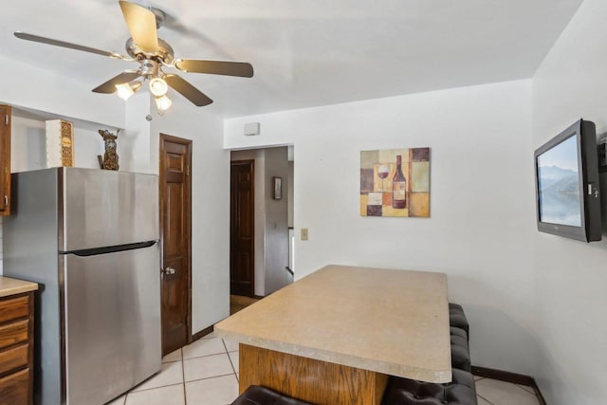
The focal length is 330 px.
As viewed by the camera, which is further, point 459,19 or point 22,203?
point 22,203

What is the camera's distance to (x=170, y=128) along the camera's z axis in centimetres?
310

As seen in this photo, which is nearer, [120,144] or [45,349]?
[45,349]

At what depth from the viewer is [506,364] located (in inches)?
102

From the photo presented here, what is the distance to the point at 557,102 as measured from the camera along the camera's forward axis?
6.40ft

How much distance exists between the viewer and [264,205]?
4.72 metres

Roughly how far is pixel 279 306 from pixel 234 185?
11.5 ft

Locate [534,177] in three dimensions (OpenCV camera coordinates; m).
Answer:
(1.64, -0.18, 2.34)

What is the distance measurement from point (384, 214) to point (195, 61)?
2021 millimetres

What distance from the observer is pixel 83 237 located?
7.15ft

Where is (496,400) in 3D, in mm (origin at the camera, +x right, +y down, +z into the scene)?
(1381, 1419, 2361)

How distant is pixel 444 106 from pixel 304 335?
2339 millimetres

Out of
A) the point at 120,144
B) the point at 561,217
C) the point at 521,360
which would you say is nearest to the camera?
the point at 561,217

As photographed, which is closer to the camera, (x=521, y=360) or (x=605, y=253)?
(x=605, y=253)

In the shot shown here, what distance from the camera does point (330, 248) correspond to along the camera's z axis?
3242 millimetres

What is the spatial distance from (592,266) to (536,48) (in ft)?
4.48

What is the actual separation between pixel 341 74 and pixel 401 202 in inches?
47.3

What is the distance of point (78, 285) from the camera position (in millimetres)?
2141

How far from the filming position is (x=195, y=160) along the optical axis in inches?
135

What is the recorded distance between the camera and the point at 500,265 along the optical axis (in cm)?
261

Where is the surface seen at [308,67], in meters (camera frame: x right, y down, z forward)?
(0.04, -0.96, 2.35)

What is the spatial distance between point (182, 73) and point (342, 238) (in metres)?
1.97

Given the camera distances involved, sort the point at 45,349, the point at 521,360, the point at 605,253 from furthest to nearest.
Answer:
the point at 521,360
the point at 45,349
the point at 605,253
